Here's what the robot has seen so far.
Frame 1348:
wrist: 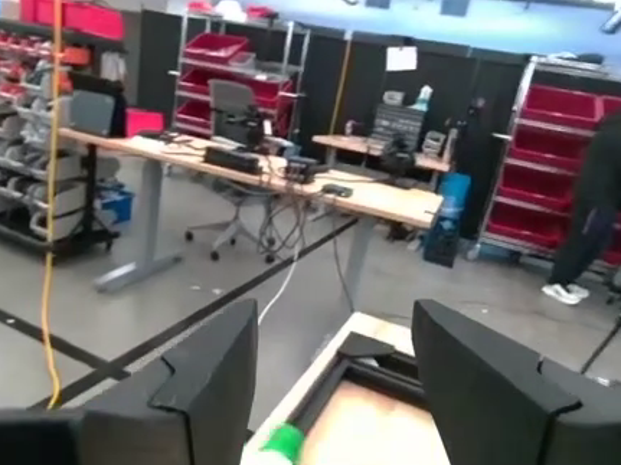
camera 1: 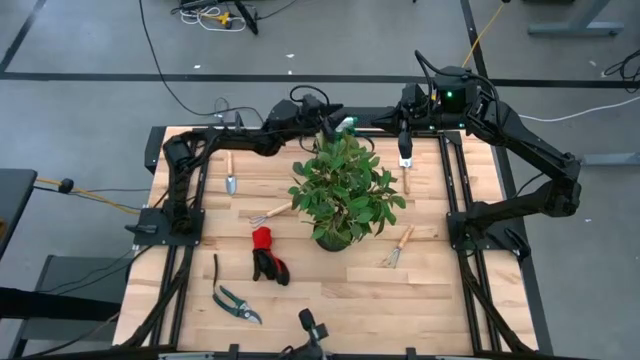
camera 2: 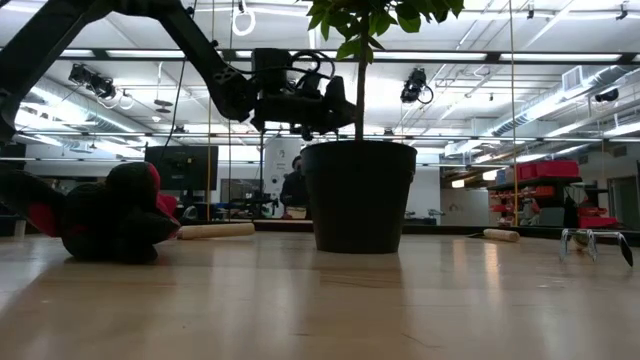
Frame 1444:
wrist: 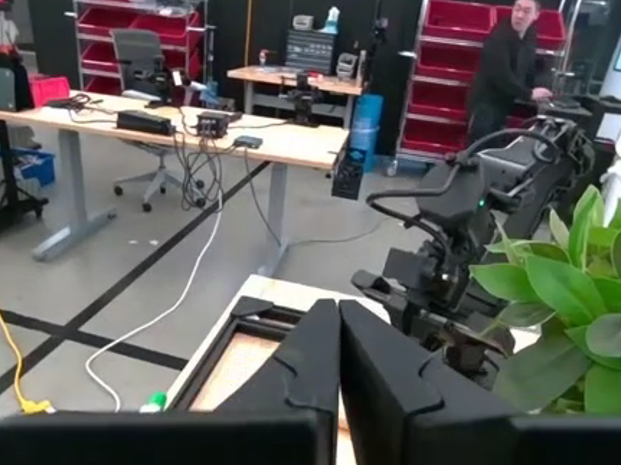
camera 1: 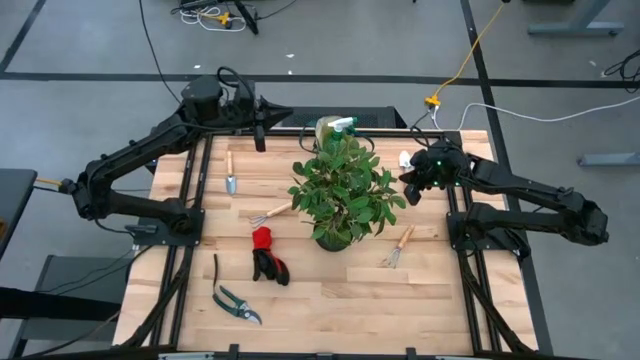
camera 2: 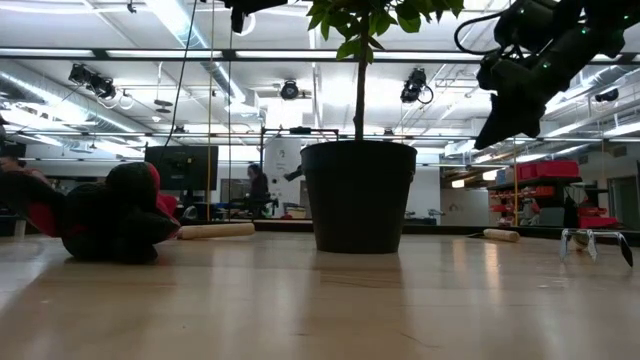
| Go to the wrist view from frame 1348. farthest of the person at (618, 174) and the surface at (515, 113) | the surface at (515, 113) |
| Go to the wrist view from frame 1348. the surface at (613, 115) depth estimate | 3.34 m |
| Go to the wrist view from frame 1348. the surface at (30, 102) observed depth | 2.37 m |
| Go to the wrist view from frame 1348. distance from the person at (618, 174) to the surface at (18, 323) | 3.74 m |
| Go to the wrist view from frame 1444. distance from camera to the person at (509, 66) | 3.35 m |
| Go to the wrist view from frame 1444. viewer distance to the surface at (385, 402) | 0.07 m |
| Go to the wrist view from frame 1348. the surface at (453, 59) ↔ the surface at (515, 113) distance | 0.79 m |
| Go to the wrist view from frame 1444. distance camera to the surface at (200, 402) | 0.61 m |
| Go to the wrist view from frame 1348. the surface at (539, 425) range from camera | 0.06 m |
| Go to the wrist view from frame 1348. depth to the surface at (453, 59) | 4.37 m |
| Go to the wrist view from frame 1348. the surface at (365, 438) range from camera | 0.43 m |
